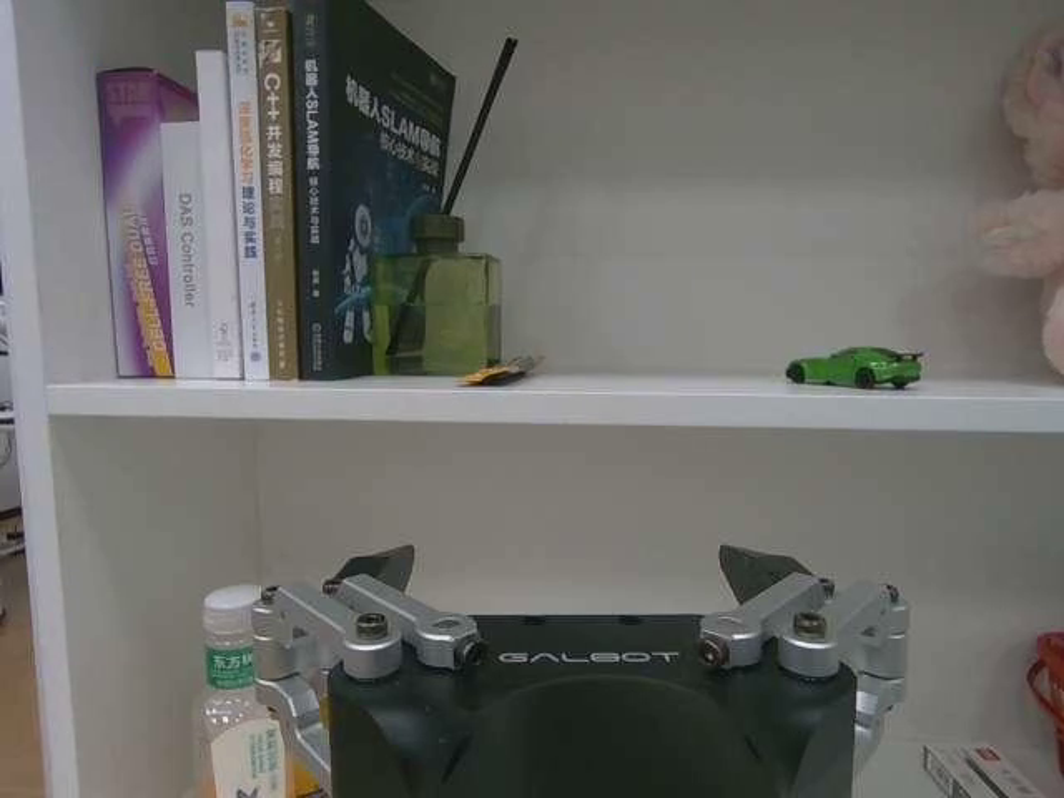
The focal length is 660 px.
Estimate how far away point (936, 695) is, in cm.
60.2
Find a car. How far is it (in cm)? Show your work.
Pixel: (855, 369)
Opposite edges: (789, 364), (921, 369)
Apparent size = √((921 - 789)² + (369 - 364)²) = 132 px
True size ≈ 7.7 cm
Distance = focal length × true size / apparent size = 660 × 7.7 / 132 = 38.5 cm
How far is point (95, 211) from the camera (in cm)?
42.7
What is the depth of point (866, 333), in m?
0.568
